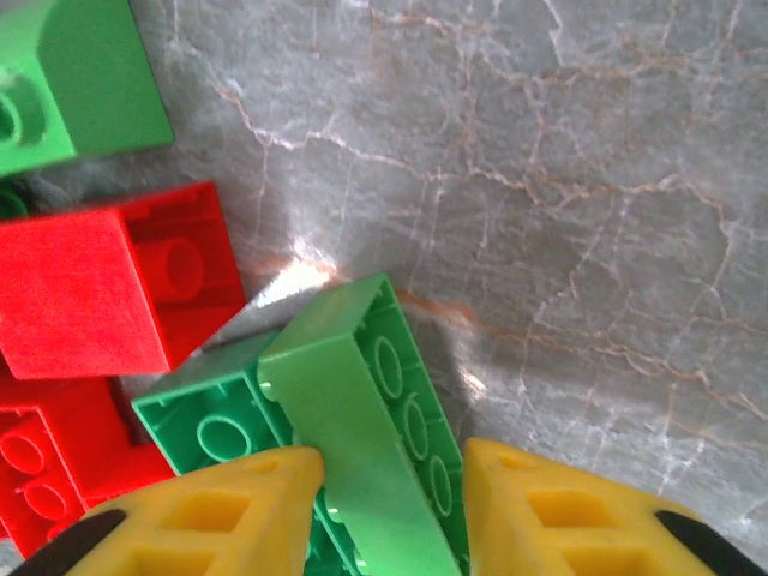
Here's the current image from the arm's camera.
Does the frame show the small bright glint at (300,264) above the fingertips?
Yes.
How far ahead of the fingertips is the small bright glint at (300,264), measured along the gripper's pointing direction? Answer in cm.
Roughly 3.2 centimetres ahead of the tips.
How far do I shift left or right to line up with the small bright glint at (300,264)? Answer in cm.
It's 2.1 centimetres to the left.
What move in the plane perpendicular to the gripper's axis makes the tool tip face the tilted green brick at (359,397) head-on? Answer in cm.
0.6 centimetres to the left and 1.8 centimetres up in the gripper's frame.
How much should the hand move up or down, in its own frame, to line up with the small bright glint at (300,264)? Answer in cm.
Roughly 2.8 centimetres up.
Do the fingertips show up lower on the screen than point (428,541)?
No.
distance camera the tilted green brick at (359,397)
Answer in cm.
8.3 centimetres from the camera.
